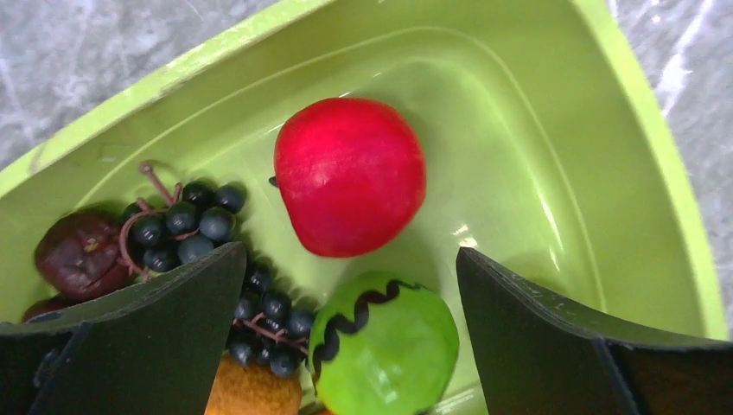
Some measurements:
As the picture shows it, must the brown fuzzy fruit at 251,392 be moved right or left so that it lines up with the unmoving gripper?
Right
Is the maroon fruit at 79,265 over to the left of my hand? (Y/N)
Y
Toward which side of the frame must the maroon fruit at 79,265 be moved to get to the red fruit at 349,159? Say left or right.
Right
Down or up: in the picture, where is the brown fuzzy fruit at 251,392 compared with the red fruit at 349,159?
Down
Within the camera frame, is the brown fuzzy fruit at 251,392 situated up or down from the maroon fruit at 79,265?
Down
